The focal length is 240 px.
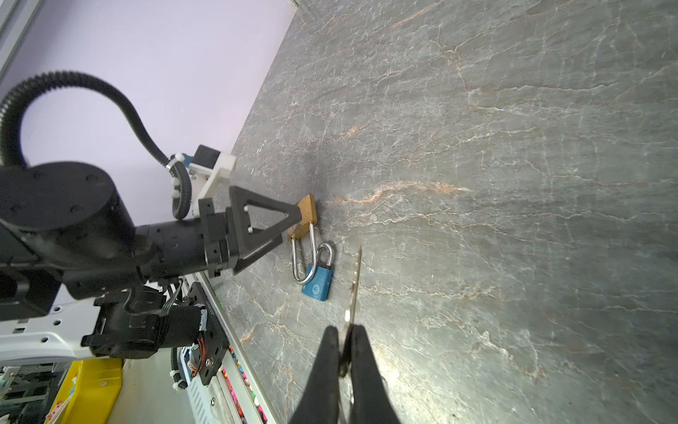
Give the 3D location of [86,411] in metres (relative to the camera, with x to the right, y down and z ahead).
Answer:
(-0.585, 0.443, 0.543)

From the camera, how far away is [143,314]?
0.34 metres

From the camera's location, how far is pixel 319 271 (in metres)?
0.28

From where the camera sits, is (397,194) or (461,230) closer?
(461,230)

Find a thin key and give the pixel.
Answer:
(354, 286)

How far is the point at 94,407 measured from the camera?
552 mm

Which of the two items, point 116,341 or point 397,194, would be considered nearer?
point 397,194

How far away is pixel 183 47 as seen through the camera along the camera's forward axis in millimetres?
557

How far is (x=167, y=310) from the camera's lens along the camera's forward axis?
373mm

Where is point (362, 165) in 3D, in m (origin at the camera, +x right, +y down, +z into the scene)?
(0.027, -0.048, 0.315)

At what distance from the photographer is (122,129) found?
528 mm

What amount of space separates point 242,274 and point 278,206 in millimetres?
212

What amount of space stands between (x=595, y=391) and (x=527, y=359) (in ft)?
0.11

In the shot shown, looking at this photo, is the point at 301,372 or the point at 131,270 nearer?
the point at 131,270

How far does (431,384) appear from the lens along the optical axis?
7.56 inches

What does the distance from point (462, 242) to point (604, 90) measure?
0.15m

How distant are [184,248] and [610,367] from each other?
33.6 cm

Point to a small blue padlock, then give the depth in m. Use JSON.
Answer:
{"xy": [319, 284], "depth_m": 0.280}

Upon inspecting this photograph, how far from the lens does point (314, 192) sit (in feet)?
1.18
